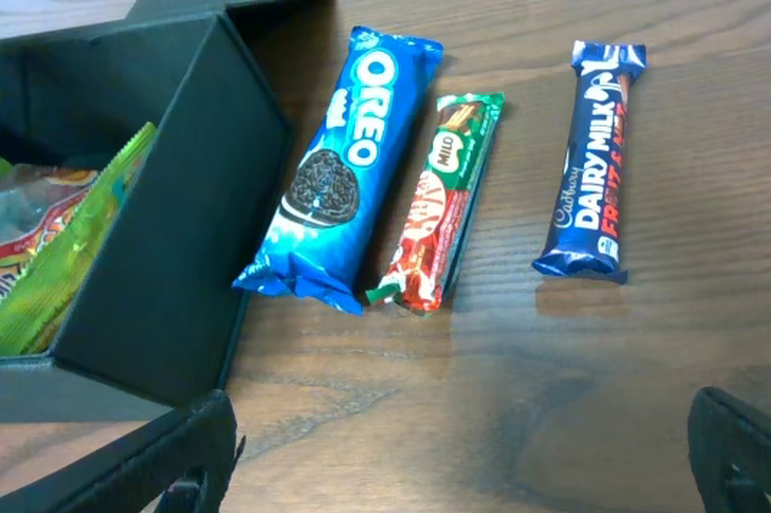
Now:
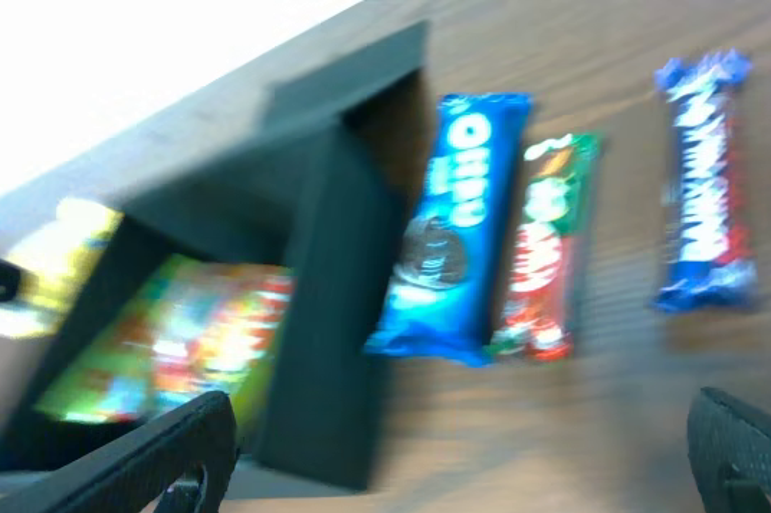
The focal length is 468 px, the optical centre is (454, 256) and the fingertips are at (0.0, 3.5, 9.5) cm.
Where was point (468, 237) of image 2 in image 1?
[358, 176]
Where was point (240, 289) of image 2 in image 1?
[78, 196]
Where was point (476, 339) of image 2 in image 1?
[354, 283]
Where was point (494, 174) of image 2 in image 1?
[394, 117]
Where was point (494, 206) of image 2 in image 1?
[389, 150]
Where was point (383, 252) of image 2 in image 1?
[265, 181]
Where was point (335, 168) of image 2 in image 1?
[214, 64]
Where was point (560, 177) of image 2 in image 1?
[461, 131]
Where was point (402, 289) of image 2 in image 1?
[284, 221]
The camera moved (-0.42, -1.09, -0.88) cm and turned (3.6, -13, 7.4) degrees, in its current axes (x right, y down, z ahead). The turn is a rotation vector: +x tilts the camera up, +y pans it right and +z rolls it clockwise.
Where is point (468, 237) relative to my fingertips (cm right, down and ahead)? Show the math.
Same point in image 1: (358, 176)
Lens distortion: small
Without the rotation = (358, 176) rotated by (-3.6, 13, -7.4) degrees = (458, 213)
Shift in y = 213 - 237 = -24 px
Pixels from centre = 213 - 256 = -43 px
Depth = (focal length · move down - pixels from centre · move ahead) / shift = (468 · (-1.09) - (-43) · (-0.88)) / (-24) = (-510.12 - 37.84) / (-24) = -547.96 / (-24) = 22.8 cm
Right of the camera = (x - centre x) · depth / focal length = (468 - 454) · 22.8 / 468 = 0.7 cm
Down from the camera = (y - centre y) · depth / focal length = (237 - 256) · 22.8 / 468 = -0.9 cm
From the fingertips = (right, down, depth) - fingertips = (0.7, -0.9, 22.8) - (0.0, 3.5, 9.5) = (0.7, -4.4, 13.3) cm
Would closing now pinch that exact spot? no
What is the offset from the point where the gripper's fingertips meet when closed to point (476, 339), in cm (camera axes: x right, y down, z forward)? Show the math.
Same point in image 1: (354, 283)
Lens distortion: small
Without the rotation = (354, 283) rotated by (-3.6, 13, -7.4) degrees = (467, 318)
Shift in y = 318 - 339 = -21 px
Pixels from centre = 318 - 256 = 62 px
Depth = (focal length · move down - pixels from centre · move ahead) / shift = (468 · (-1.09) - 62 · (-0.88)) / (-21) = (-510.12 - (-54.56)) / (-21) = -455.56 / (-21) = 21.7 cm
Right of the camera = (x - centre x) · depth / focal length = (476 - 454) · 21.7 / 468 = 1.0 cm
Down from the camera = (y - centre y) · depth / focal length = (339 - 256) · 21.7 / 468 = 3.8 cm
From the fingertips = (right, down, depth) - fingertips = (1.0, 3.8, 21.7) - (0.0, 3.5, 9.5) = (1.0, 0.3, 12.2) cm
Would closing now pinch that exact spot? no
